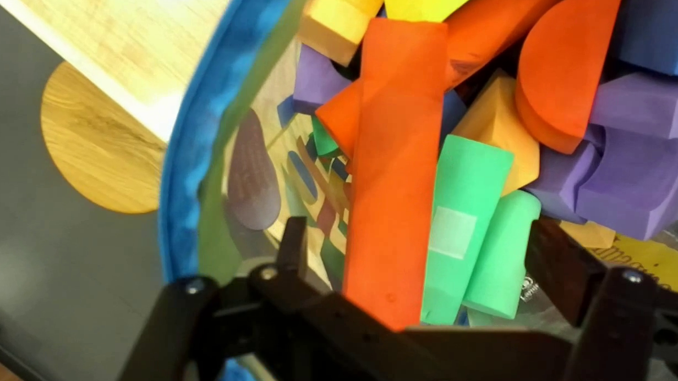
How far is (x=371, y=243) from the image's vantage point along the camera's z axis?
0.187m

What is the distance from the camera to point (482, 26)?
8.79 inches

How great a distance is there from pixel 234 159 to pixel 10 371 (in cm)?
263.3

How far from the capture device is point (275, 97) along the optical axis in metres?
0.246

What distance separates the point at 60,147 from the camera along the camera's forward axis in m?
0.843

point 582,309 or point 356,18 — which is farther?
point 356,18

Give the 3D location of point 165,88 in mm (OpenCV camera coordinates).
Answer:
(-178, -106, 419)

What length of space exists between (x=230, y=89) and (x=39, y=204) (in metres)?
2.092

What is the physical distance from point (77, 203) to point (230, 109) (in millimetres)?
1946

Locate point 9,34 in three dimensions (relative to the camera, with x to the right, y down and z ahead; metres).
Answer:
(-1.248, -0.592, 1.547)

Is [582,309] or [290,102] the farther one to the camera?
[290,102]

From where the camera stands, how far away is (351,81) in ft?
0.859

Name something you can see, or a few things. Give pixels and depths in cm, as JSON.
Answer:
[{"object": "paler orange block", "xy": [500, 132], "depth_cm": 22.1}, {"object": "long red-orange block", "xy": [396, 166], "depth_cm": 18.5}, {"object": "green block", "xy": [467, 211], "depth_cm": 21.7}]

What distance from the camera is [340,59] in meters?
0.251

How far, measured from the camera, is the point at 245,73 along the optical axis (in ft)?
0.359

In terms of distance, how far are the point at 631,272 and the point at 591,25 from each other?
0.144 m

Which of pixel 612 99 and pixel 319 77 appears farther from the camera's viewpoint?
pixel 319 77

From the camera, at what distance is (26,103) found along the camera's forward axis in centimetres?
162.8
